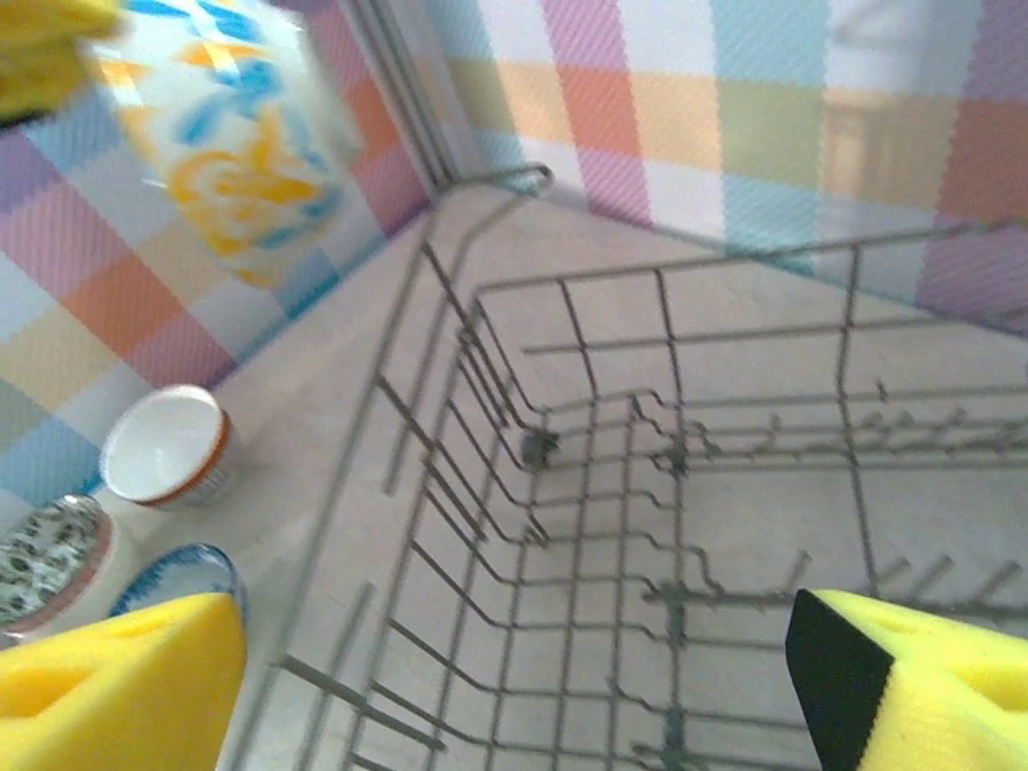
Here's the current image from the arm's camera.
How wide is the bowl located at (169, 453) from the gripper's point of view? Answer in a sentence. -> The bowl located at (169, 453) has a width of 12.3 cm.
From the camera, how far is the bowl located at (169, 453)? Answer in a sentence. -> The estimated depth of the bowl located at (169, 453) from the camera is 61.5 cm.
